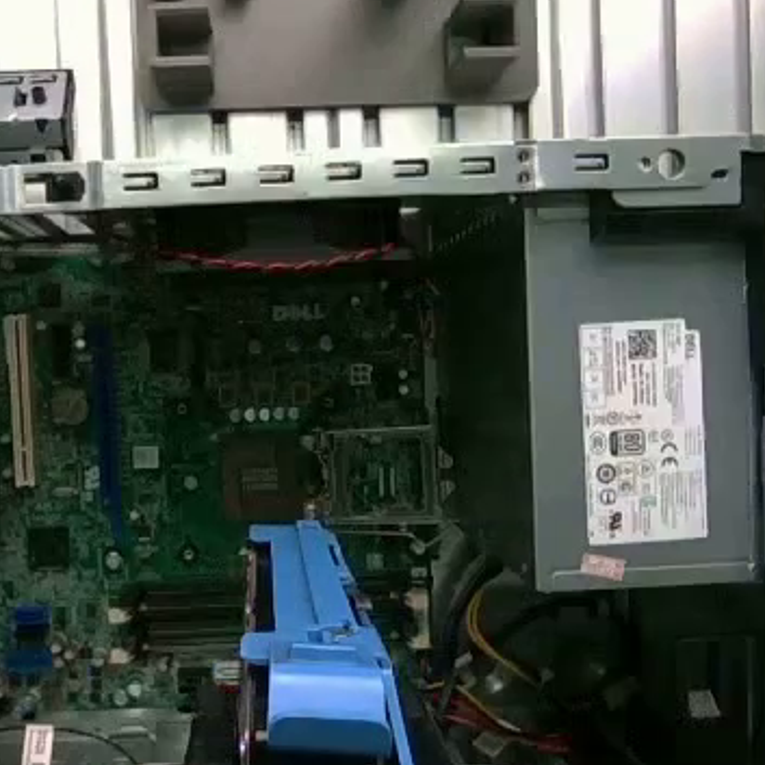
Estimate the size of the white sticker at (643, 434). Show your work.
True size ≈ 7.7 cm
Endpoints: (639, 320), (648, 541)
Apparent size = sqrt((648 - 639)^2 + (541 - 320)^2) = 221 px
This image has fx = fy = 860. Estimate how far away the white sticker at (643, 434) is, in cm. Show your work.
Distance from the camera = focal length * true size / apparent size = 860 * 7.7 / 221 = 30.0 cm
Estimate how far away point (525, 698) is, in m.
0.446
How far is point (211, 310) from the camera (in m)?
0.435
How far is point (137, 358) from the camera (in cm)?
43.6
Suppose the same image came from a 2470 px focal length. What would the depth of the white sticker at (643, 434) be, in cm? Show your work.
Distance from the camera = focal length * true size / apparent size = 2470 * 7.7 / 221 = 86.1 cm
